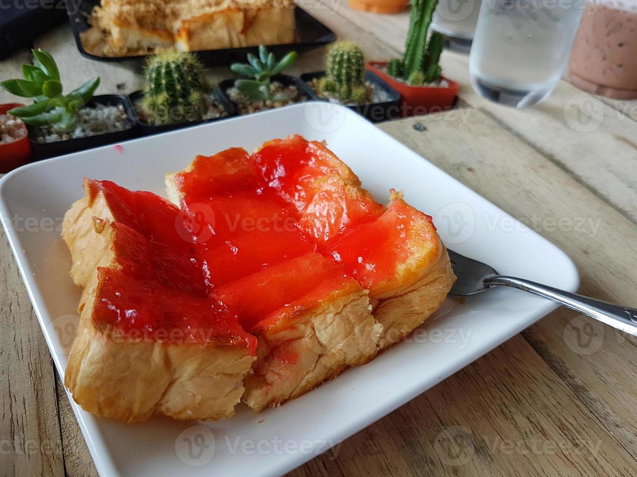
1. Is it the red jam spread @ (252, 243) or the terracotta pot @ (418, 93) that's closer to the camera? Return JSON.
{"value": "red jam spread"}
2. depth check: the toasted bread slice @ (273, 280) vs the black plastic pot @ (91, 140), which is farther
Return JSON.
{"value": "black plastic pot"}
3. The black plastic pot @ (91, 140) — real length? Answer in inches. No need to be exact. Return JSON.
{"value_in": 2}
